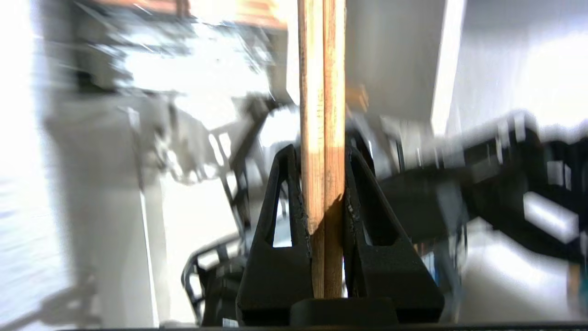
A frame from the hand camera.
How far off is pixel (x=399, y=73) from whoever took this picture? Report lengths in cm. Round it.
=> I'd say 42 cm.
